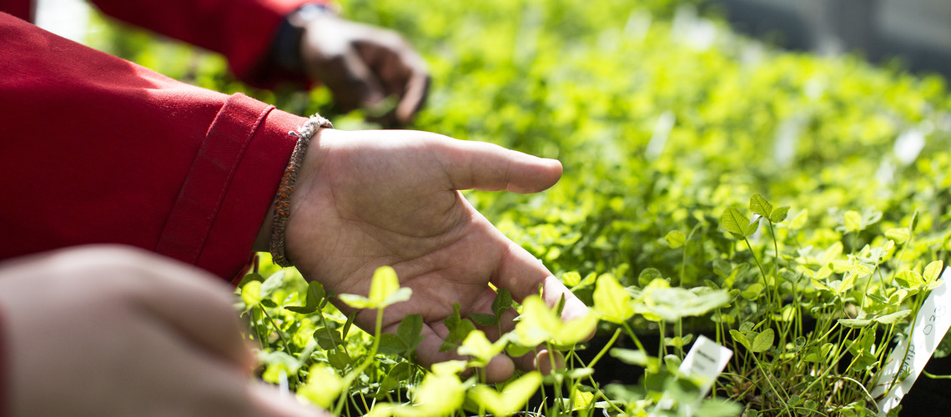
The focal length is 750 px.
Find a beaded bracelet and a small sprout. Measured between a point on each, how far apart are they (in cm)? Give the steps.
Beaded bracelet: pixel (290, 183), depth ~ 39.5 cm
Small sprout: pixel (379, 292), depth ~ 30.1 cm
Gap across the image ~ 7.5 cm
Depth gap = 39.5 - 30.1 = 9.4 cm
Straight-line distance = sqrt(gap across the image**2 + depth gap**2) = sqrt(7.5**2 + 9.4**2) = 12.0 cm
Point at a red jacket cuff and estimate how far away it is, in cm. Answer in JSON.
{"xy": [229, 187], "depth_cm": 38.1}
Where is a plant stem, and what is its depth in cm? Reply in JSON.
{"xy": [761, 268], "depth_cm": 35.6}
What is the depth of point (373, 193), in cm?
39.4
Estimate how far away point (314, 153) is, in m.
0.406
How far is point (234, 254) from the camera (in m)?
0.388
